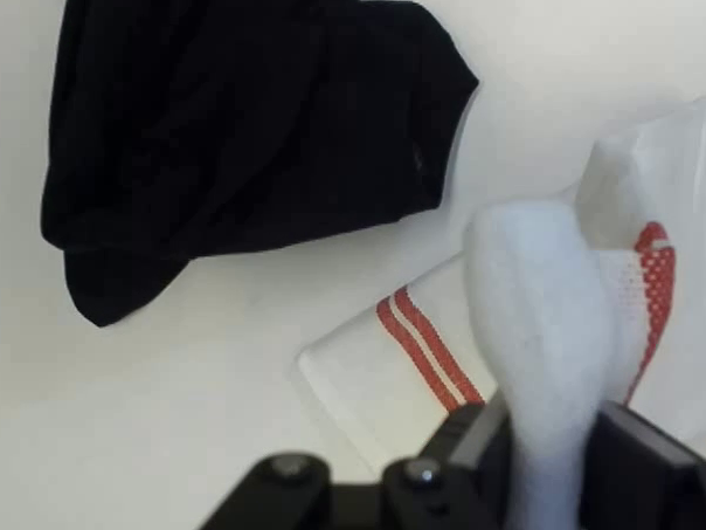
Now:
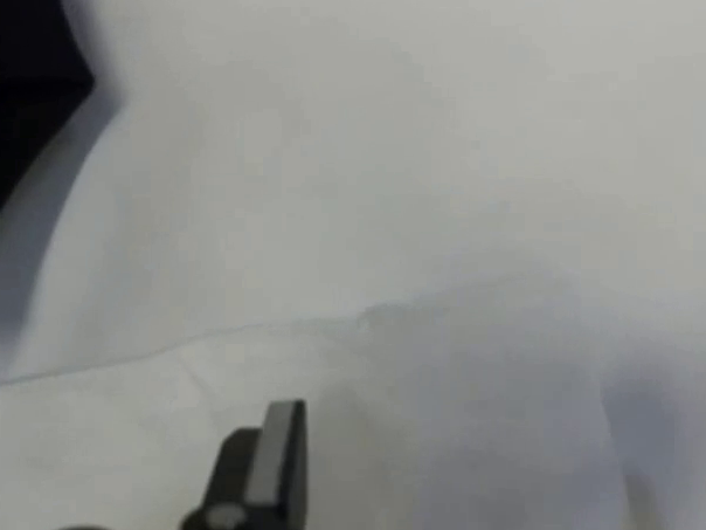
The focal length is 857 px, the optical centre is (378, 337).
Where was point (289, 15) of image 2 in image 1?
[562, 27]
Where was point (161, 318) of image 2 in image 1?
[528, 180]
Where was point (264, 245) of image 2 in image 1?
[572, 133]
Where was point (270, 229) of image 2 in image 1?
[573, 126]
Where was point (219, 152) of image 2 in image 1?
[541, 97]
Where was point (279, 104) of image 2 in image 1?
[566, 68]
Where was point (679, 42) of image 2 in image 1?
out of view
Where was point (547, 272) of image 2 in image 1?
out of view
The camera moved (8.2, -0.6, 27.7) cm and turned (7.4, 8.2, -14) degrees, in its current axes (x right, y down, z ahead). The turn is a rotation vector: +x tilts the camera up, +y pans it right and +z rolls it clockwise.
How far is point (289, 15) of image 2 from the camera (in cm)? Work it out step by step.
Match in image 1: (562, 27)
Lens distortion: small
Without the rotation = (562, 27) rotated by (-7.4, -8.2, 14) degrees = (486, 188)
Disparity in x = 486 − 289 = 197 px
Pixels from centre = 486 − 378 = 108 px
Depth = (focal length × move right − pixels from centre × move ahead) / disparity = (857 × 8.2 − 108 × 27.7) / 197 = (7027.4 − 2991.6) / 197 = 4035.8 / 197 = 20.5 cm
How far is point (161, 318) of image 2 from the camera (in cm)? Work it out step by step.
Match in image 1: (528, 180)
Lens distortion: small
Without the rotation = (528, 180) rotated by (-7.4, -8.2, 14) degrees = (423, 318)
Disparity in x = 423 − 161 = 262 px
Pixels from centre = 423 − 378 = 45 px
Depth = (focal length × move right − pixels from centre × move ahead) / disparity = (857 × 8.2 − 45 × 27.7) / 262 = (7027.4 − 1246.5) / 262 = 5780.9 / 262 = 22.1 cm
